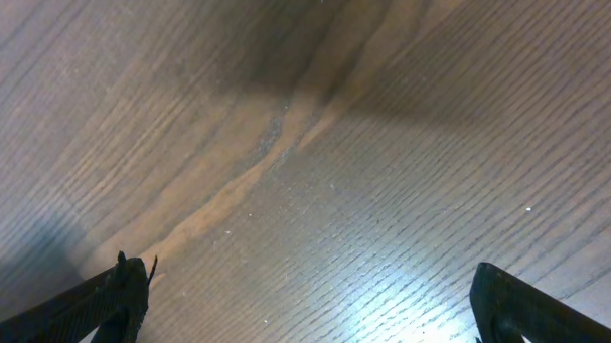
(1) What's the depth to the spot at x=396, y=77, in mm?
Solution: 194
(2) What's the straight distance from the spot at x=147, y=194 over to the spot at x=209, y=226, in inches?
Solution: 2.2
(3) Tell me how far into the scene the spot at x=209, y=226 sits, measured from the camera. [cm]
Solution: 23.3
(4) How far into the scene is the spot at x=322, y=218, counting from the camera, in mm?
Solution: 213
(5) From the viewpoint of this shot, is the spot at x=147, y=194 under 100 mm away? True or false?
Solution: False
